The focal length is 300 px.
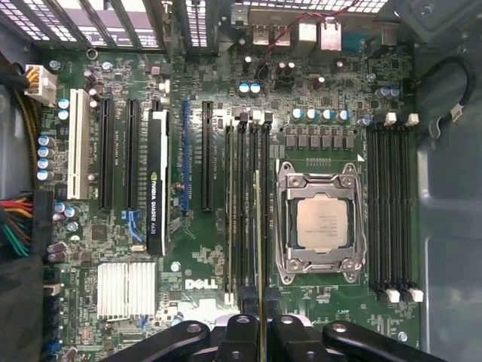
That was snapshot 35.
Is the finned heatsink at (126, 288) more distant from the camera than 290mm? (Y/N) N.
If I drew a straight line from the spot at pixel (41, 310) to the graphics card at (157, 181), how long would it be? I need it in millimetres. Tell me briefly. Somewhere around 132mm.
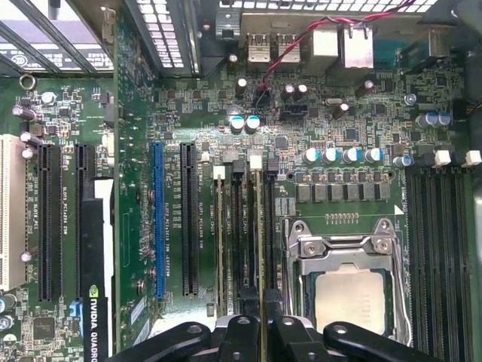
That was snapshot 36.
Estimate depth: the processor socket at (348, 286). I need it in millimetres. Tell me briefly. Roughly 181mm.
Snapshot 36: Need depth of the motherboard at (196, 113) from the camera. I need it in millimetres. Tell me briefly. Estimated at 186mm.
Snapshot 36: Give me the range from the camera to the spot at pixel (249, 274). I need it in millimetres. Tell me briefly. Somewhere near 182mm.
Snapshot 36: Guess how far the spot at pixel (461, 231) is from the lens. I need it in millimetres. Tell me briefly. Maybe 193mm.
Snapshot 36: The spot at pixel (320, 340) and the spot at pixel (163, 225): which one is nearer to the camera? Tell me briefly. That's the spot at pixel (320, 340).
